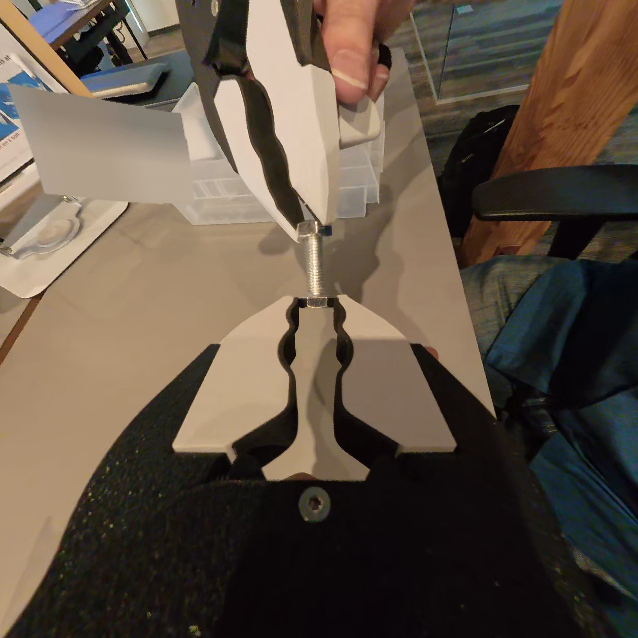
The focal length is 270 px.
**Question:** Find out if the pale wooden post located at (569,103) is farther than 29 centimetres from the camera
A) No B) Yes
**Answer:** B)

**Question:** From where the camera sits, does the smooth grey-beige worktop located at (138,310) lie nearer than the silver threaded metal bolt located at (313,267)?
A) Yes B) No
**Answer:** B)

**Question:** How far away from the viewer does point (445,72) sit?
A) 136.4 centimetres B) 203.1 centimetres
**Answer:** B)

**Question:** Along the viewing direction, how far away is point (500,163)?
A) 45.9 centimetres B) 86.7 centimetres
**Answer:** B)

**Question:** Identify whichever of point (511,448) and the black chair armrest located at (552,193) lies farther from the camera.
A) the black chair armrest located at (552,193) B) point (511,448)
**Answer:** A)

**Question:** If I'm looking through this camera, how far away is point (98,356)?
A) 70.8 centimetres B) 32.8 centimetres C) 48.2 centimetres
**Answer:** B)

